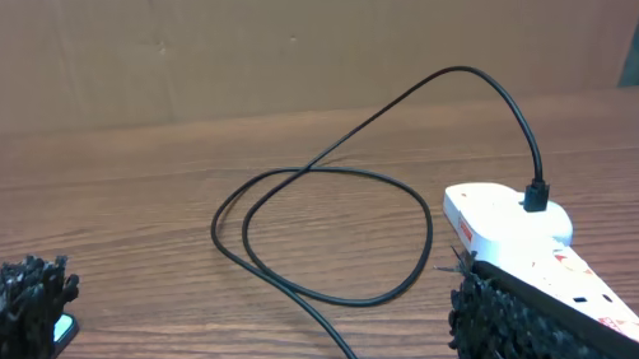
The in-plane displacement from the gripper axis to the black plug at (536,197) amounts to 19 centimeters to the right and 9 centimeters down.
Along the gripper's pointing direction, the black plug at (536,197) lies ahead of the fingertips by 17 centimeters.
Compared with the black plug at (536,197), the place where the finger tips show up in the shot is lower.
